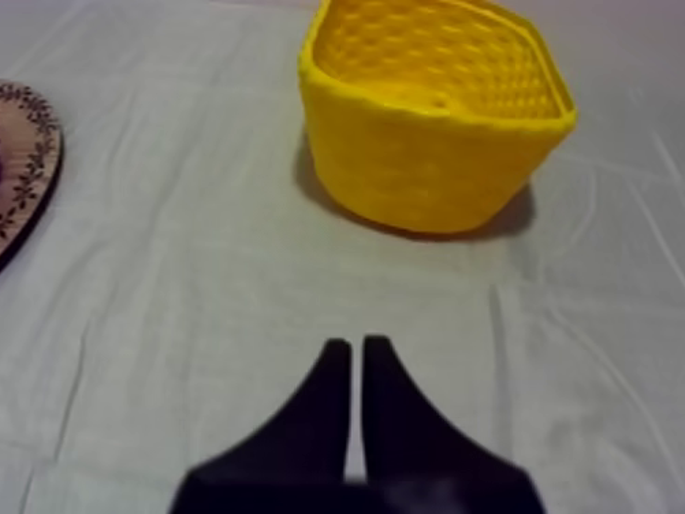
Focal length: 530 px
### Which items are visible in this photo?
Yellow basket, patterned plate-like item, pale cloth, dark gripper fingers

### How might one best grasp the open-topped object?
Pinch one wall at the rim

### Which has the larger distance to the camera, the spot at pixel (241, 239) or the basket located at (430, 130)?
the spot at pixel (241, 239)

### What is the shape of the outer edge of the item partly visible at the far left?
Its visible outer edge is curved, as though it were round.

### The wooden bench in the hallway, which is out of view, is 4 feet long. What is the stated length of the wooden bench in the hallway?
The wooden bench is stated to be 4 feet long.

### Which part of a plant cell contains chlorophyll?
The chloroplast

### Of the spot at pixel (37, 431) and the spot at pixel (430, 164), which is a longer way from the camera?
the spot at pixel (430, 164)

